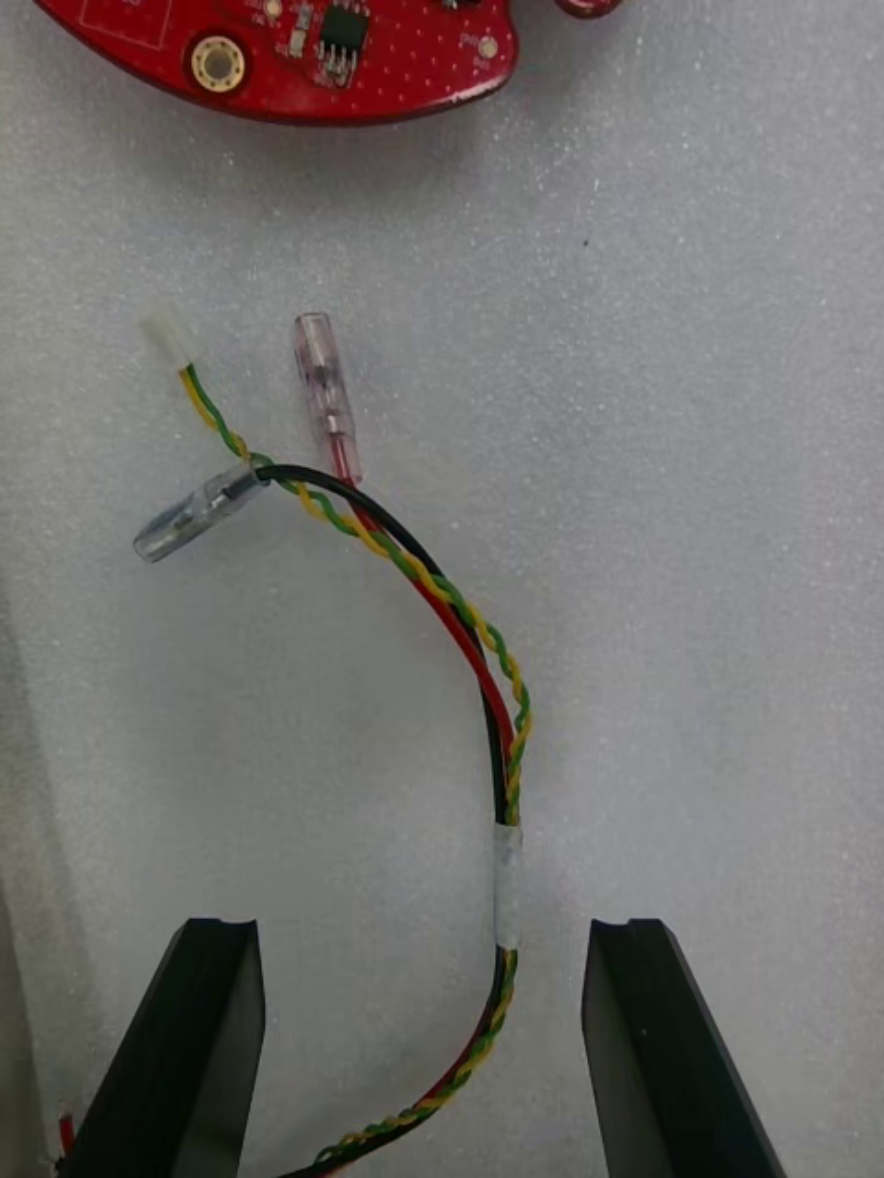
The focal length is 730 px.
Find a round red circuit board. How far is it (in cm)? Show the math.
Pixel: (312, 56)
Edges: (113, 62), (514, 62)
Size in pixels = 514 − 113 = 401 px
True size ≈ 4.6 cm
Distance from the camera = focal length × true size / size in pixels = 730 × 4.6 / 401 = 8.4 cm
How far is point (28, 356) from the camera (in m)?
0.103
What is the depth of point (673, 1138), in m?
0.069
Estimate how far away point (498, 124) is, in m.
0.097
